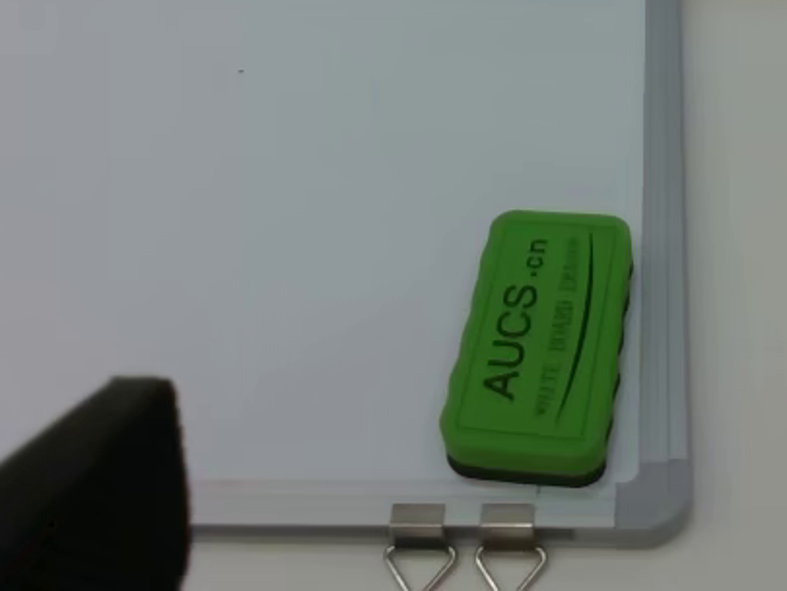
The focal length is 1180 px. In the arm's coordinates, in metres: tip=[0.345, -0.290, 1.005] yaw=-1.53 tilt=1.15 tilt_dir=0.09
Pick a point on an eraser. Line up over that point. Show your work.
Eraser: pixel (535, 352)
Spot straight below the gripper: below the picture
Offset right in the picture ≈ -0.029 m
Offset up in the picture ≈ 0.169 m
Picture right, in the arm's axes = (cos(yaw), sin(yaw)) = (cos(-1.53), sin(-1.53)) = (0.041, -0.999)
Picture up, in the arm's axes = (-sin(yaw), cos(yaw)) = (0.999, 0.041)
Move = offset right × picture right + offset up × picture up = -0.029 × (0.041, -0.999) + 0.169 × (0.999, 0.041) = (0.168, 0.036) m
New position = tip + move = (0.345, -0.290) + (0.168, 0.036) = (0.513, -0.254) m
Length of the move = √(0.168² + 0.036²) = 0.172 m
Lined up before the move (within 0.02 m)? 0.172 ≥ 0.02, so no
